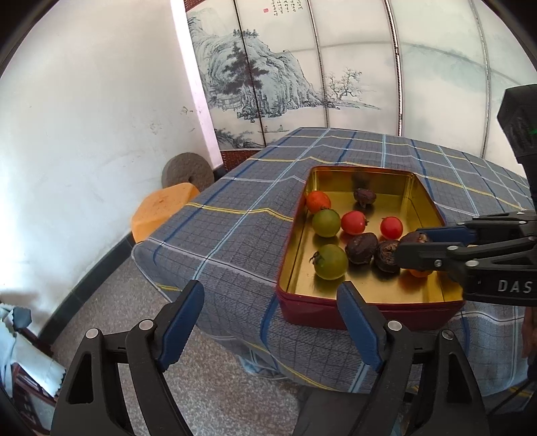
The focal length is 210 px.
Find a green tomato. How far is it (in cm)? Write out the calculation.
Position in the image: (331, 262)
Edge pixels: (314, 268), (346, 255)
Span in pixels = √((346 − 314)² + (268 − 255)²) = 35 px
Physical span ≈ 3.5 cm
Depth = focal length × physical span ÷ span in pixels = 210 × 3.5 ÷ 35 = 21.0 cm
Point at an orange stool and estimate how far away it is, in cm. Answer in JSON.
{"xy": [163, 203], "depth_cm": 78.7}
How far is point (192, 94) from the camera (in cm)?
141.1
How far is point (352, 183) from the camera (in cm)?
31.1
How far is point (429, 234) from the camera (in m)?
0.135
